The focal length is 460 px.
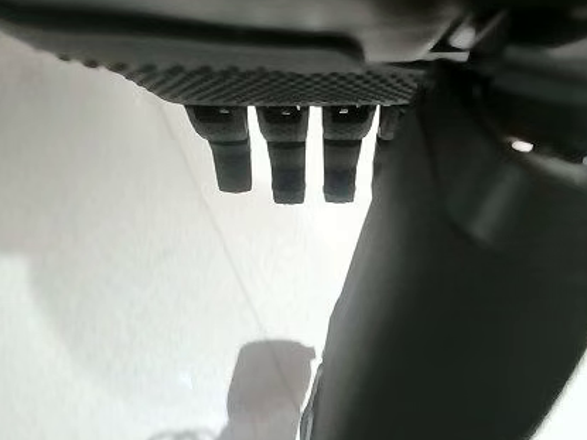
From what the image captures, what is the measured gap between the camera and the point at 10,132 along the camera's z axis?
0.824 m

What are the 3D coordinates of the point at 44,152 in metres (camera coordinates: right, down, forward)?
(-0.413, -0.114, 0.799)

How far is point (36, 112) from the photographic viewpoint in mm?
847

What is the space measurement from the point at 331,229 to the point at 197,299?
0.220m

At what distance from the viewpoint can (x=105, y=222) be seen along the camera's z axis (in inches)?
28.53

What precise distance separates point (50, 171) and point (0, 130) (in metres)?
0.141

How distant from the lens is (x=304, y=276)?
67.1cm

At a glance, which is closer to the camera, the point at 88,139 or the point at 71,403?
the point at 71,403

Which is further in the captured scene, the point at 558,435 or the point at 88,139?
the point at 88,139

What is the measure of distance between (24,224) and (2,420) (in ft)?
0.918

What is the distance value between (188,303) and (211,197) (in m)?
0.176

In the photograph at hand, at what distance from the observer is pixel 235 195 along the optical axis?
0.744m

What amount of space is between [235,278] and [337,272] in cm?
14.7

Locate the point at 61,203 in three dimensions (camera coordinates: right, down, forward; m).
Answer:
(-0.359, -0.027, 0.746)

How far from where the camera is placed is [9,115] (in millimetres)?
844

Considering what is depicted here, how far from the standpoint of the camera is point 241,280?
0.669m

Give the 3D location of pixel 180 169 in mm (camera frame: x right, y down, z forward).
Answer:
(-186, -85, 775)

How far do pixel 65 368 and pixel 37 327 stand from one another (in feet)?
0.241

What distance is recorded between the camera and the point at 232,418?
22.76 inches

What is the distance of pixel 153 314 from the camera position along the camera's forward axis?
64.6cm
